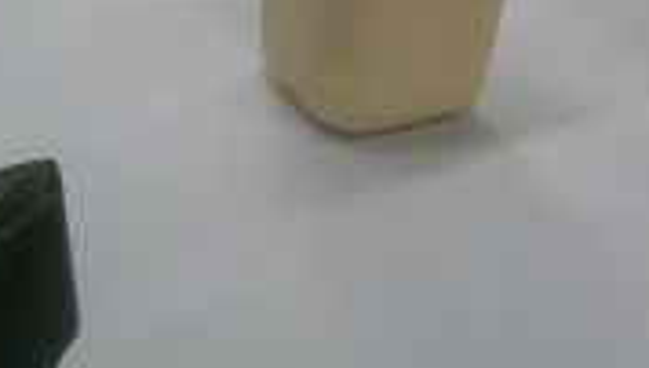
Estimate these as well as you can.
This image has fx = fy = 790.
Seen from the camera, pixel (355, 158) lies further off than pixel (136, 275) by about 6.1cm.
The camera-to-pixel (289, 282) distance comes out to 25.4cm.
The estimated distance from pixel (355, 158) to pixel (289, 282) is 7.6cm.
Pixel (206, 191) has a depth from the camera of 28.9cm.
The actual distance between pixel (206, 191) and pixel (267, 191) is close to 2.2cm.
